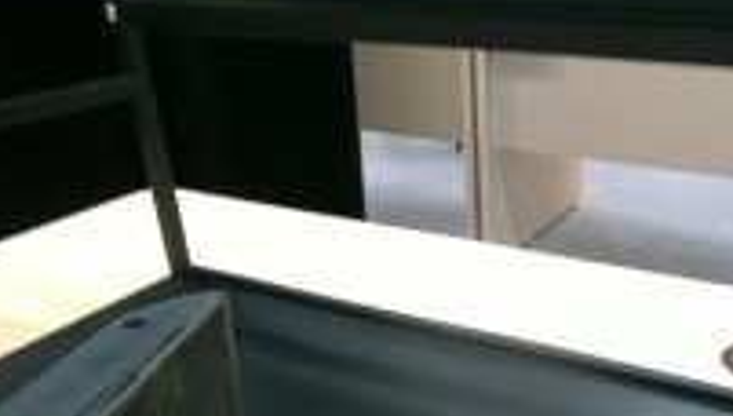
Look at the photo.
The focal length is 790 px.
### Is pixel 165,220 or pixel 34,67 the nearer one?
Pixel 165,220.

### Q: distance between pixel 165,220 and pixel 585,231? I need it in centimeters.
189 cm.

### Could you estimate how far pixel 392,213 is from the camera? I need it in centimeters.
252 cm.

### Please report the distance between the lens and pixel 206,279. I need it in centimeters.
49 cm.

### Estimate the distance that separates pixel 392,213 and pixel 297,213. I need it in centimeters.
192 cm.

### Depth reading at pixel 585,231? I need it in centimeters.
222 cm.

### How far is pixel 311,133 from me, looking through this camera? I need it in centimeters.
174 cm.

